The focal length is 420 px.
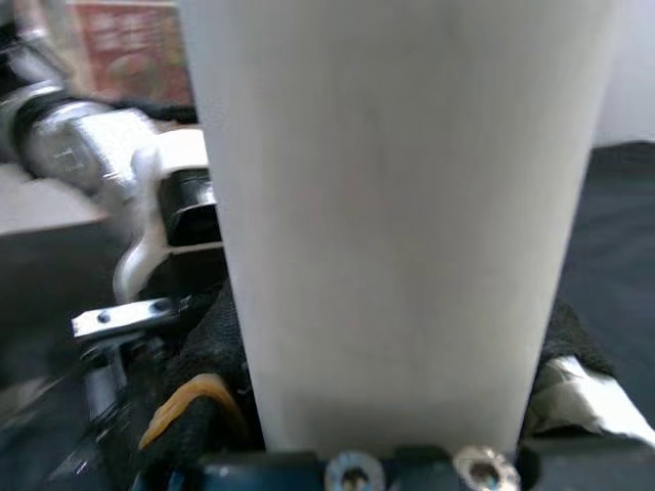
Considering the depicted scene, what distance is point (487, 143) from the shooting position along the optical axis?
0.043m

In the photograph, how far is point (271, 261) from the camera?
0.053 metres

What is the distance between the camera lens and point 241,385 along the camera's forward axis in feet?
0.202

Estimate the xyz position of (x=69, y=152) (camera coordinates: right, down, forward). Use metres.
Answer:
(-0.138, -0.047, 0.220)

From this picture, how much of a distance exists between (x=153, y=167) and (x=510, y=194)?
120 millimetres

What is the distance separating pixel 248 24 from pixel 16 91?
0.902 ft

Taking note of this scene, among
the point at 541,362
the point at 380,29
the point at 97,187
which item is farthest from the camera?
the point at 97,187

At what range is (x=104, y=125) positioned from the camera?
0.214m

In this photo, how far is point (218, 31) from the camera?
0.044m

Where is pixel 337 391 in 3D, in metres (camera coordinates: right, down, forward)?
(0.001, 0.020, 0.056)

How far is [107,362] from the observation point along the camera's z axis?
14.2 cm

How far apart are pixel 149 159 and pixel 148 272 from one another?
0.133 feet

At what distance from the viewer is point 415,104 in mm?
41

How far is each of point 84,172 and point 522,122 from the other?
8.73 inches

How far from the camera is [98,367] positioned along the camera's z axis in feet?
0.464

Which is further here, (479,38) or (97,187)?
(97,187)

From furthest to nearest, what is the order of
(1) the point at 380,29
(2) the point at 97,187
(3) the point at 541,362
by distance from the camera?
(2) the point at 97,187, (3) the point at 541,362, (1) the point at 380,29

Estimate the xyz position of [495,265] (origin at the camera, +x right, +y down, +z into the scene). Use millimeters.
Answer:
(20, 3, 50)

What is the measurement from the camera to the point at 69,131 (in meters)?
0.219

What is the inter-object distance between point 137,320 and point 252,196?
4.37 inches

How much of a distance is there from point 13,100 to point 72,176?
67 millimetres

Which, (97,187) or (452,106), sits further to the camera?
(97,187)

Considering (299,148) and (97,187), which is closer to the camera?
(299,148)
